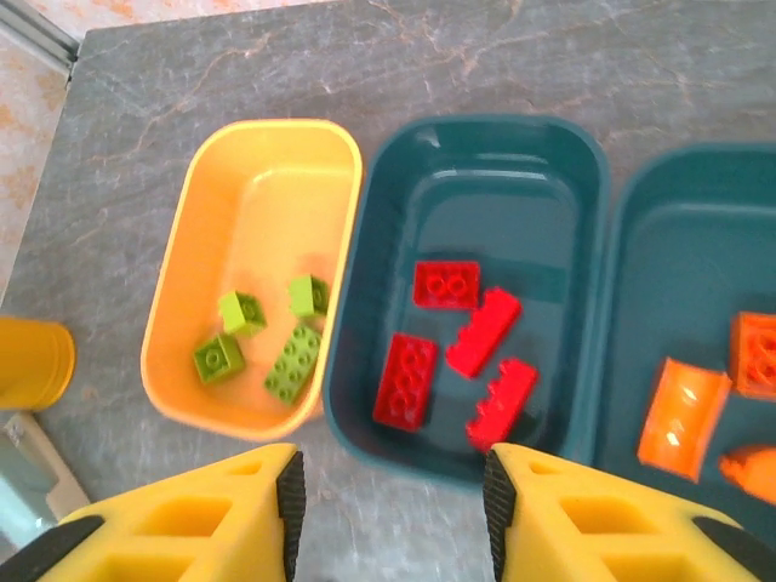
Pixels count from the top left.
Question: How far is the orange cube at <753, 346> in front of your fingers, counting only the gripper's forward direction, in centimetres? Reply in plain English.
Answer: Projected onto the approach axis, the distance from the fingertips to the orange cube at <753, 346> comes to 16.8 centimetres.

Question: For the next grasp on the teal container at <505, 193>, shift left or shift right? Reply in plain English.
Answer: The side of the gripper that the teal container at <505, 193> is on is the right.

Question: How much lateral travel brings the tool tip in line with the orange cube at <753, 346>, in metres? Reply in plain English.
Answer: I need to move sideways to line up with the orange cube at <753, 346>, and the move is 0.215 metres right.

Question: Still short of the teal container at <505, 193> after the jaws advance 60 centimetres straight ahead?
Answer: No.

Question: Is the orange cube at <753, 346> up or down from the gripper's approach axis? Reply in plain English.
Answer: In the gripper's own frame, pointing straight at the orange cube at <753, 346> requires the gripper to move down.

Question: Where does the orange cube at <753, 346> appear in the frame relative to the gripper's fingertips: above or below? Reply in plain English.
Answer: The orange cube at <753, 346> appears above the gripper's fingertips in the frame.

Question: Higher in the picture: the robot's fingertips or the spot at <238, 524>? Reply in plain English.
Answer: In the picture, the robot's fingertips appear higher than the spot at <238, 524>.

